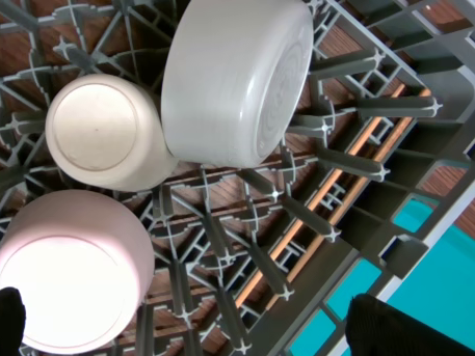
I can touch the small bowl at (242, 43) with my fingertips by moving 2.7 cm to the right, 6.3 cm up and 10.3 cm forward.
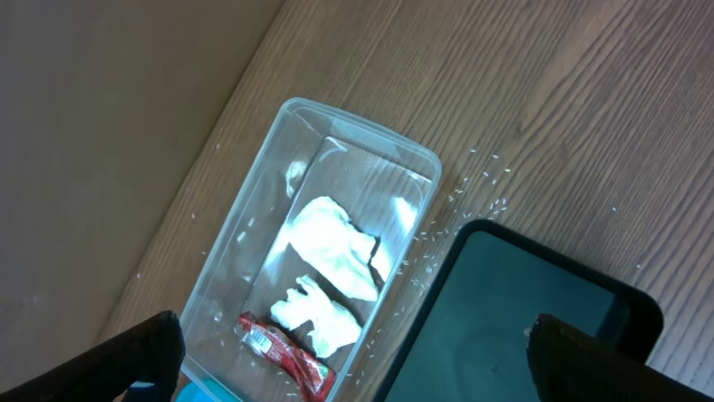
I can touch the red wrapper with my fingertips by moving 10.8 cm to the left, 26.7 cm down and 25.6 cm forward.
